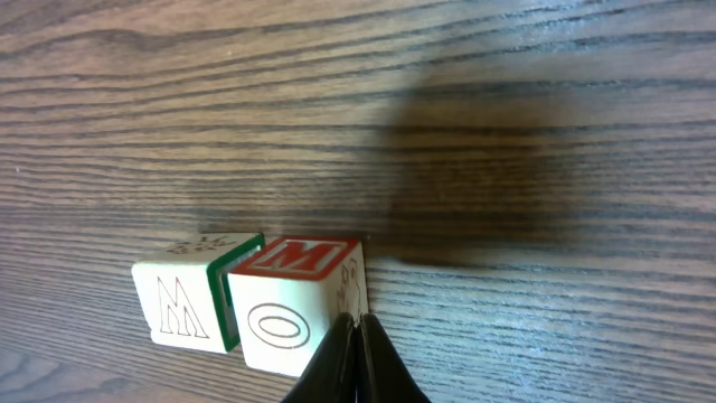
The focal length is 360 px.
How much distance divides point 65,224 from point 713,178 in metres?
0.233

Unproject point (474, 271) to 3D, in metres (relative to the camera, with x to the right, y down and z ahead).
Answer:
(0.035, 0.021, 0.107)

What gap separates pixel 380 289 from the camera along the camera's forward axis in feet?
0.390

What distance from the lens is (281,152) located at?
118 millimetres

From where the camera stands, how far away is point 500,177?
9.8 centimetres

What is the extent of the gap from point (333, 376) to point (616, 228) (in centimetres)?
8.0

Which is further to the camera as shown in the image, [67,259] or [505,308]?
[67,259]

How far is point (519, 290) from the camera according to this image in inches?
4.09

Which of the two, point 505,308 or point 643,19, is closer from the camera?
point 643,19

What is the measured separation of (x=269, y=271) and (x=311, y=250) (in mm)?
17

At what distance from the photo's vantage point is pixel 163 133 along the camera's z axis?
13.3cm

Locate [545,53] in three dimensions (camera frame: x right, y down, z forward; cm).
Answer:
(4.6, -3.5, 8.7)

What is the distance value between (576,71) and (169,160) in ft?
0.436

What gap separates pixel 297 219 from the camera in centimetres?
12.3

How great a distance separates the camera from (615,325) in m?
0.097

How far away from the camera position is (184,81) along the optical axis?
0.124 m

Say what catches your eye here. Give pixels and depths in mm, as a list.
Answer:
- O-faced cube (294, 307): 94 mm

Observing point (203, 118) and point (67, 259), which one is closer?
point (203, 118)
